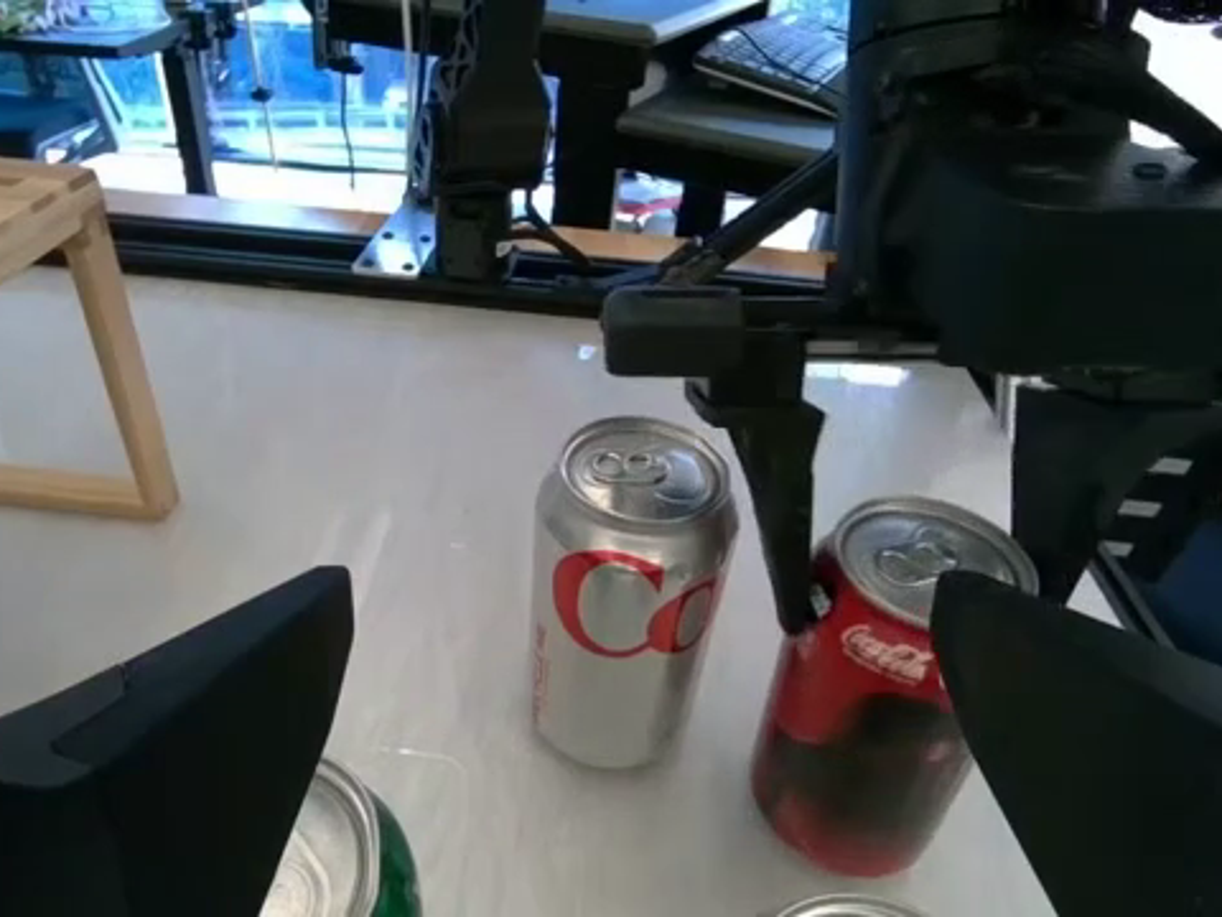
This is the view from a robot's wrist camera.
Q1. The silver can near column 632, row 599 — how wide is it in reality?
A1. 2.3 in

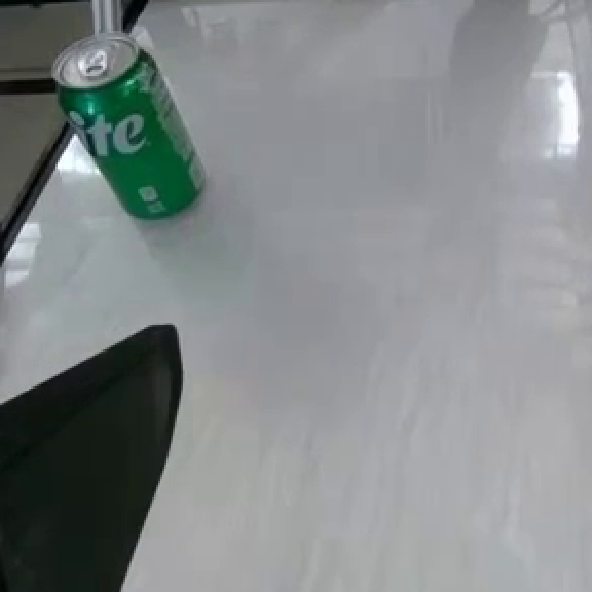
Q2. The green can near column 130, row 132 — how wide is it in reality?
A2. 2.4 in

